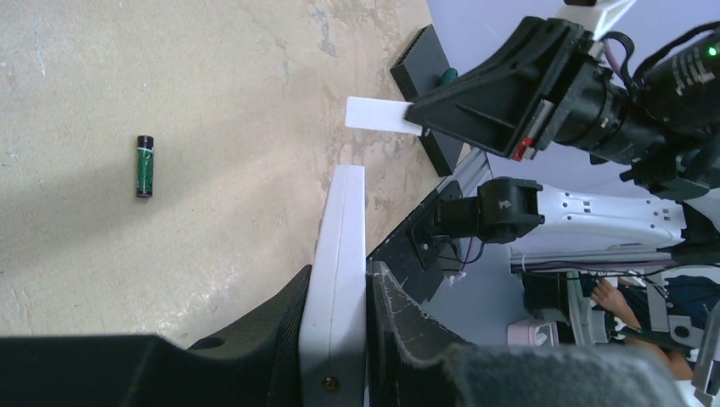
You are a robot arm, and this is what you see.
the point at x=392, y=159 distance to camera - 0.52 m
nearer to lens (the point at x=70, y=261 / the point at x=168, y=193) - The point at x=70, y=261
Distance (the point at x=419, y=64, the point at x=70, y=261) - 0.51 m
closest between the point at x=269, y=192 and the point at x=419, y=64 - The point at x=269, y=192
